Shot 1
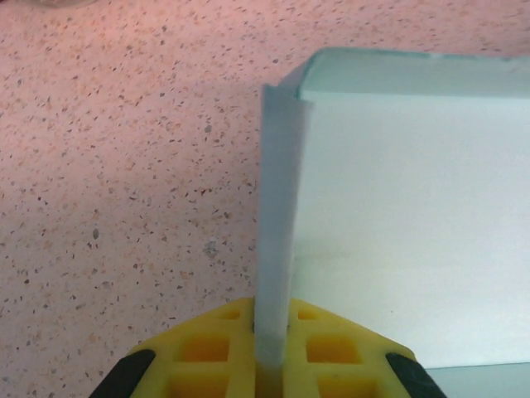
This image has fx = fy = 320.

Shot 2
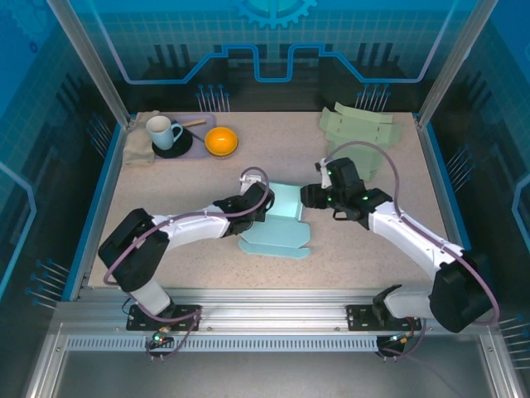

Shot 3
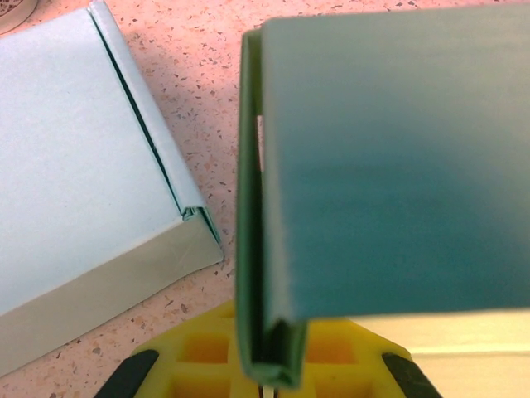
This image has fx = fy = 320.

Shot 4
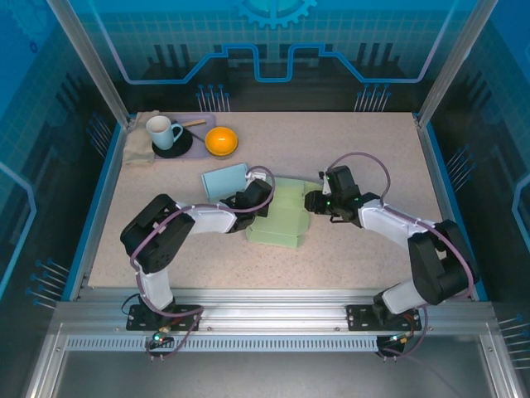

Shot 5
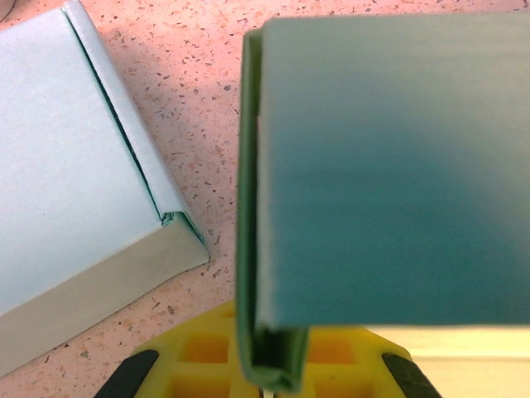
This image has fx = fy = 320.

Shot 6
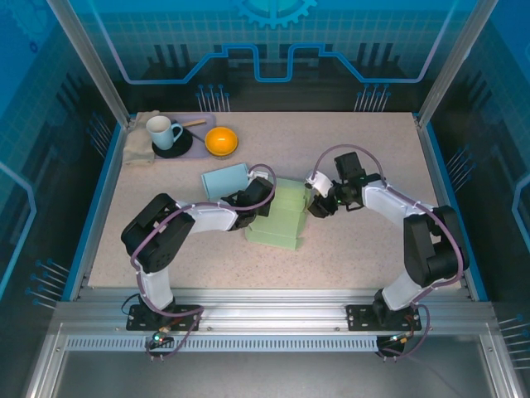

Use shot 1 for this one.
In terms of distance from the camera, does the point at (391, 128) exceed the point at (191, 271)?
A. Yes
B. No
B.
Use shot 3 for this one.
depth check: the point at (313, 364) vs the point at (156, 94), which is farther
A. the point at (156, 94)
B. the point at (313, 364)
A.
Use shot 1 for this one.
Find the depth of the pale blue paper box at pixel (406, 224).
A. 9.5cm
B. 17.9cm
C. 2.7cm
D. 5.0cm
A.
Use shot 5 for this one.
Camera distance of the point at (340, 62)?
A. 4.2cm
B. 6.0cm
B.
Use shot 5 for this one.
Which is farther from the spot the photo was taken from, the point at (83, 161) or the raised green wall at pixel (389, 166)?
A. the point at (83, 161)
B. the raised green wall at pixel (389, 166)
A.
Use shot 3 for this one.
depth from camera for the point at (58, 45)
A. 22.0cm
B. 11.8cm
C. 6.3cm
B.
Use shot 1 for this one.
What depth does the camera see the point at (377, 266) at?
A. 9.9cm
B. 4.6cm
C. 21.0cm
A.
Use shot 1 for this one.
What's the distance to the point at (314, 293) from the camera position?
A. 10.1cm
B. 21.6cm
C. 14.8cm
A.
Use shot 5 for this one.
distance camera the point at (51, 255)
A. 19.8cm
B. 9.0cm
B.
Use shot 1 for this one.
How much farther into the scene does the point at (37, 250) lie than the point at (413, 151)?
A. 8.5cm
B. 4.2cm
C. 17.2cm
A.
